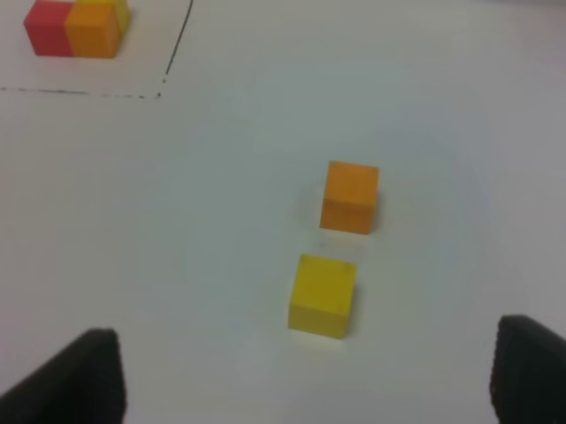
From the orange cube near <350, 192>, is the gripper toward the right or left edge of the image?
Answer:
left
Hey, can you tell whether the yellow cube near <323, 291> is left or right of the gripper in this picture?
Answer:
right
Considering only the image's vertical axis, to reach the yellow cube near <323, 291>, which way does the orange cube near <350, 192> need to move?
Answer:
down
